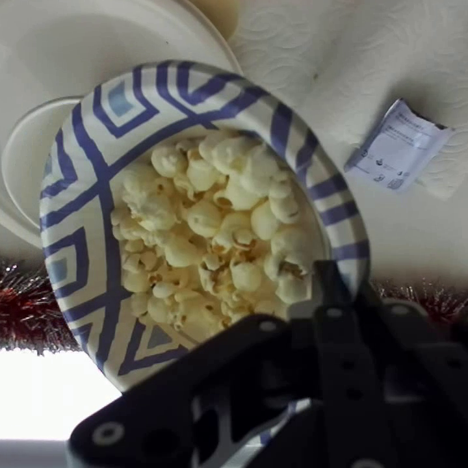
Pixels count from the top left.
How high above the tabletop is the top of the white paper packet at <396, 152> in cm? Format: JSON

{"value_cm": 2.3}

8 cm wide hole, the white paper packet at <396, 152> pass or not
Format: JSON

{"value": true}

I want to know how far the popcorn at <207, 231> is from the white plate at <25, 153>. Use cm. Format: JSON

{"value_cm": 13.8}

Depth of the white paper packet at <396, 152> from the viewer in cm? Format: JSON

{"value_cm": 38.7}

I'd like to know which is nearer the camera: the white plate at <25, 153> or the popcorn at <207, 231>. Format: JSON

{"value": "popcorn"}

